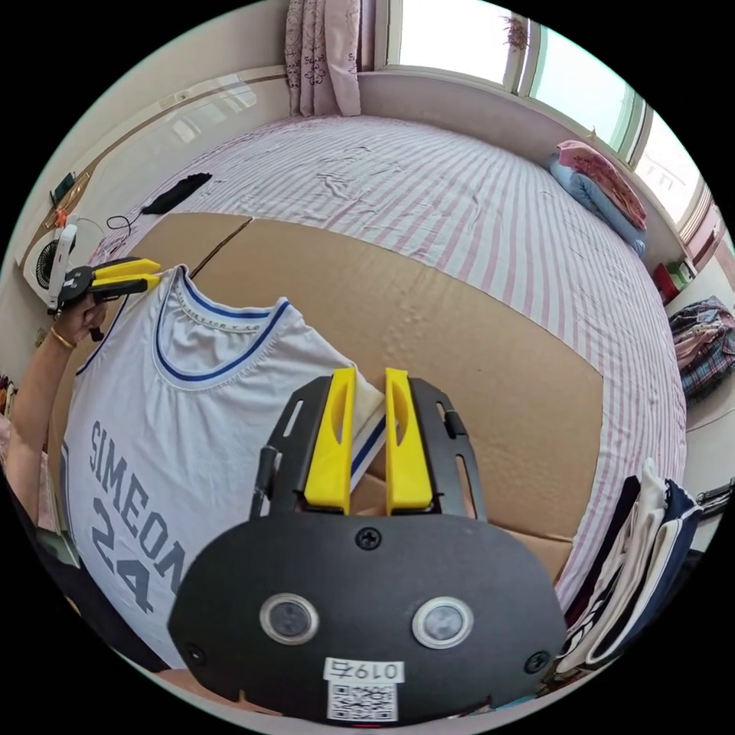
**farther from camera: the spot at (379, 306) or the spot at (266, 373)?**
The spot at (379, 306).

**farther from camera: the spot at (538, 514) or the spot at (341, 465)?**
The spot at (538, 514).

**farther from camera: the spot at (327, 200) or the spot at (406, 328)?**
The spot at (327, 200).

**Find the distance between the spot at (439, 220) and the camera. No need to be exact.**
32 cm.

